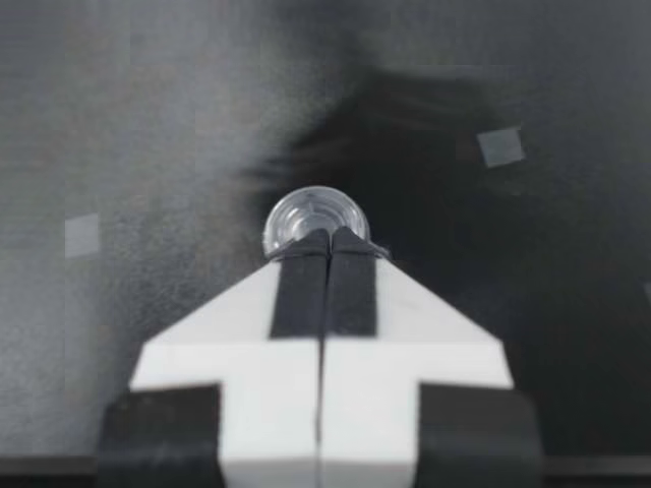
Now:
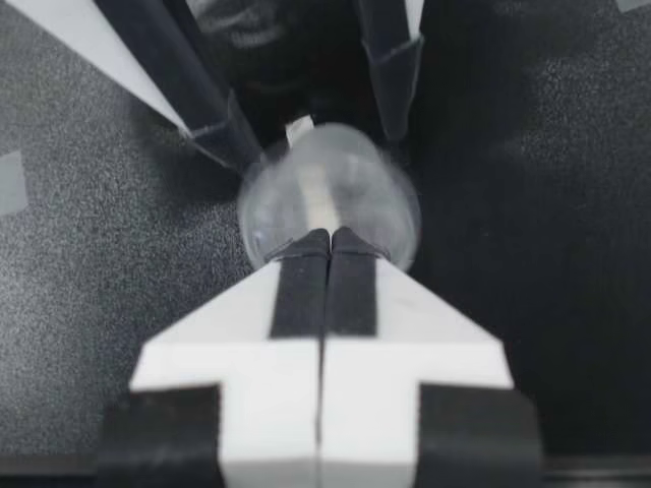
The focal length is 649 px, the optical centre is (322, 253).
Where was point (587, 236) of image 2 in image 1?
[459, 295]
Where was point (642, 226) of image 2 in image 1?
[492, 291]
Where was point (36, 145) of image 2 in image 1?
[109, 212]
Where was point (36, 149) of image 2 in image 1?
[108, 214]
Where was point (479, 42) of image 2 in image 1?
[403, 174]
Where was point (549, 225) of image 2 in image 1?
[438, 286]
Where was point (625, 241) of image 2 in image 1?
[481, 299]
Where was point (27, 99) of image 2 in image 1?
[107, 181]
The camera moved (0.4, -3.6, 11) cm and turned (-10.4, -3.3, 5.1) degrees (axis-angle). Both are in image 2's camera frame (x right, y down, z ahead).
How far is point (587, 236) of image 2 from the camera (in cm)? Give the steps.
Match in image 1: (459, 295)
Lens distortion: small
Without the rotation = (459, 295) rotated by (10.4, 3.3, -5.1) degrees = (498, 162)
Shift in x = 498 − 587 = -89 px
Pixels from centre = 498 − 322 = 176 px
Depth = (focal length × move right − pixels from centre × move ahead) / shift = (649 × 0.4 − 176 × 11) / (-89) = (259.6 − 1936) / (-89) = -1676.4 / (-89) = 18.8 cm
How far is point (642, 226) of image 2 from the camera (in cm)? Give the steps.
Match in image 1: (492, 291)
Lens distortion: small
Without the rotation = (492, 291) rotated by (10.4, 3.3, -5.1) degrees = (532, 155)
Shift in x = 532 − 642 = -110 px
Pixels from centre = 532 − 322 = 210 px
Depth = (focal length × move right − pixels from centre × move ahead) / shift = (649 × 0.4 − 210 × 11) / (-110) = (259.6 − 2310) / (-110) = -2050.4 / (-110) = 18.6 cm
